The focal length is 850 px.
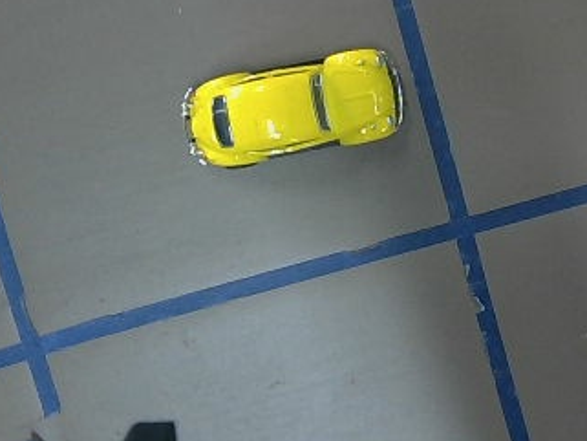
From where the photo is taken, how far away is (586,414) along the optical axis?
1.524 feet

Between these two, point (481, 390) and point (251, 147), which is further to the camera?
point (481, 390)

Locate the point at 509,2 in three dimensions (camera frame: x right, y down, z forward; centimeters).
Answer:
(11.5, -11.6, 43.7)

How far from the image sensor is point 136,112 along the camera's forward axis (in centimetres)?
46.4

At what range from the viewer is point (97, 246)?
475 mm

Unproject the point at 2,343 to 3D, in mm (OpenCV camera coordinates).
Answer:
(-158, 66, 487)

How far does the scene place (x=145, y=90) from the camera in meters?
0.462

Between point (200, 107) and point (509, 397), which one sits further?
point (509, 397)

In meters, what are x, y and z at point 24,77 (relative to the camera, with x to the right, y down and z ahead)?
(-0.145, -0.077, 0.465)

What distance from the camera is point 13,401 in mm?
491

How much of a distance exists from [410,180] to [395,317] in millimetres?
76

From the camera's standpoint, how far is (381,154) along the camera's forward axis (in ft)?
1.496

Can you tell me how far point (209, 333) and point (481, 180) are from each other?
17.1 cm

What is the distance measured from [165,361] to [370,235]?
0.132m

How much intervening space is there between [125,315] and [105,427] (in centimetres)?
6.3

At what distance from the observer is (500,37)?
440mm

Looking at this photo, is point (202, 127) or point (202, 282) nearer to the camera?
point (202, 127)

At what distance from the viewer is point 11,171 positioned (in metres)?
0.473

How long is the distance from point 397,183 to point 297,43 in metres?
0.094

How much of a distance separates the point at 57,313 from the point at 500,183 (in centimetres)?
25.1

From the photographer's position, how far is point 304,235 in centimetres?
46.6
